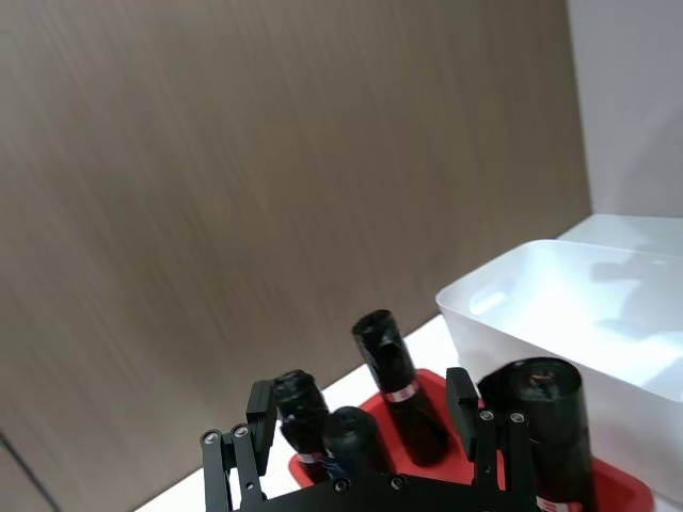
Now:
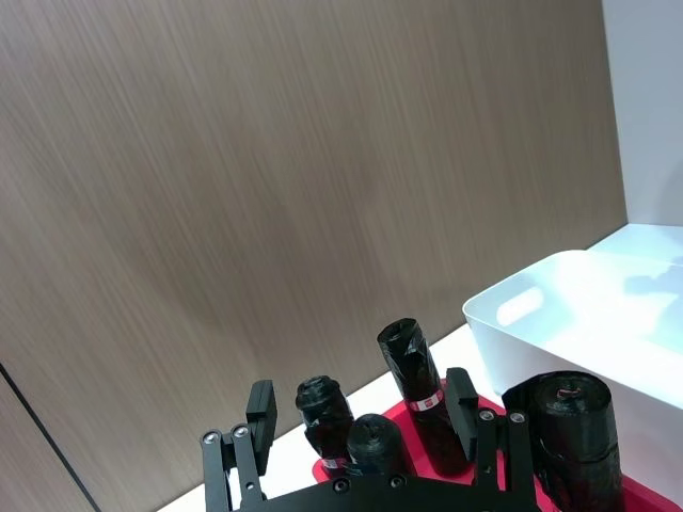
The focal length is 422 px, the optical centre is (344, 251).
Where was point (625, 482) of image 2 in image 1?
[595, 464]
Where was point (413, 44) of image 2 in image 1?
[384, 33]
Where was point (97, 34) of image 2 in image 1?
[49, 14]
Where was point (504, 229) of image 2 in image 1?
[475, 220]
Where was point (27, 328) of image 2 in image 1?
out of view
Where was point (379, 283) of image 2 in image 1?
[352, 274]
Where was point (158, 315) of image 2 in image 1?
[124, 312]
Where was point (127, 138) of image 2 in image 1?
[86, 126]
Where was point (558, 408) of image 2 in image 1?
[532, 393]
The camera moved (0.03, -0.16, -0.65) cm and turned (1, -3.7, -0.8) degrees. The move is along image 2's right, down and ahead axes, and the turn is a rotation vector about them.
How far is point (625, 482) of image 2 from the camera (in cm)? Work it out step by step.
Same point in image 1: (595, 464)
Lens distortion: small
Corrected for the turn = (595, 464) rotated by (-1, 3.7, 0.8) degrees = (633, 486)
Disparity in x = 633 - 625 = 8 px, too small to triangulate
Depth ≈ 30.2 cm
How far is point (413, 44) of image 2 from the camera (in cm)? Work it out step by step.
Same point in image 1: (384, 33)
Lens distortion: small
Corrected for the turn = (384, 33) rotated by (-1, 3.7, 0.8) degrees = (414, 41)
Disparity in y = 41 - 44 = -3 px, too small to triangulate
Depth ≈ 59.0 cm
